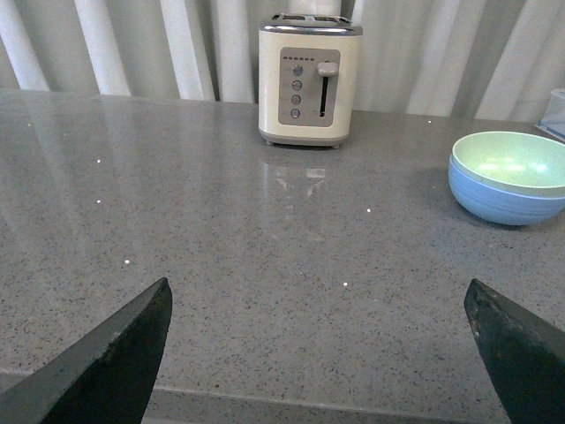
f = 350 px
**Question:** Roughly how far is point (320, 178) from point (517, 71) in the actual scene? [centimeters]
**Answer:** 53.3 centimeters.

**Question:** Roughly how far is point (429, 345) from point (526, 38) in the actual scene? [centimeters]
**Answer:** 70.1 centimeters.

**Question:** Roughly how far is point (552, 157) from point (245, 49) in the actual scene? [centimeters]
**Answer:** 58.8 centimeters.

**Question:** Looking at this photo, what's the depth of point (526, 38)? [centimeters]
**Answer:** 67.1 centimeters.

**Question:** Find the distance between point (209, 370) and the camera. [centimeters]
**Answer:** 23.8 centimeters.

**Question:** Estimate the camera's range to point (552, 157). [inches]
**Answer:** 16.6 inches.

